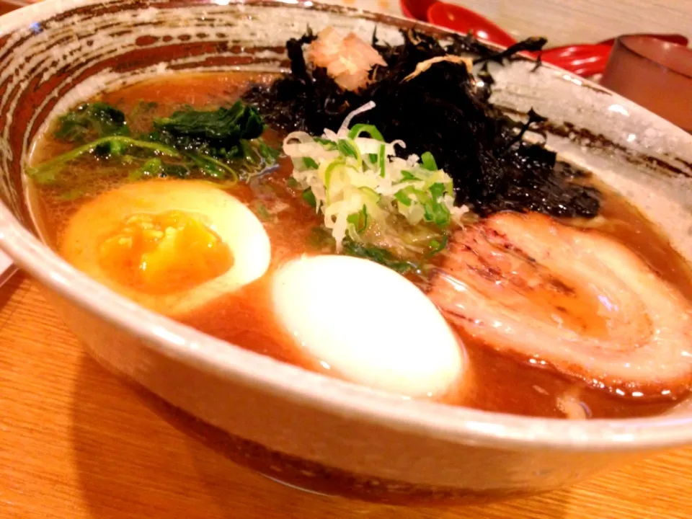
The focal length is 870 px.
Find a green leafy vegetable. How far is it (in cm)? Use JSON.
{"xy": [168, 138], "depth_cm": 25.3}
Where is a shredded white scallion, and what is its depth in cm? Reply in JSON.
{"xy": [368, 182], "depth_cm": 23.8}
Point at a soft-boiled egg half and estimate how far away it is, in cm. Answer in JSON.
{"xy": [168, 243], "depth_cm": 21.1}
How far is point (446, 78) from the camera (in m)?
0.270
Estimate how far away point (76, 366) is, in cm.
21.3
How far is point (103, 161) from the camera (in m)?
0.238
